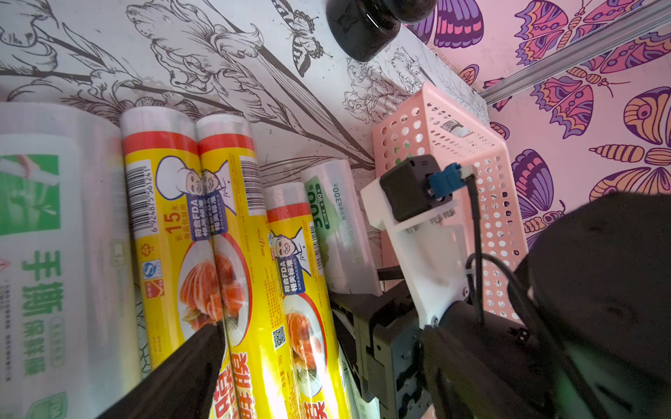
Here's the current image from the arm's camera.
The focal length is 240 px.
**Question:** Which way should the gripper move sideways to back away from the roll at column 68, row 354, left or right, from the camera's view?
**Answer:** Right

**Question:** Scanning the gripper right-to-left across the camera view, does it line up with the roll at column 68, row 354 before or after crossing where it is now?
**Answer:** After

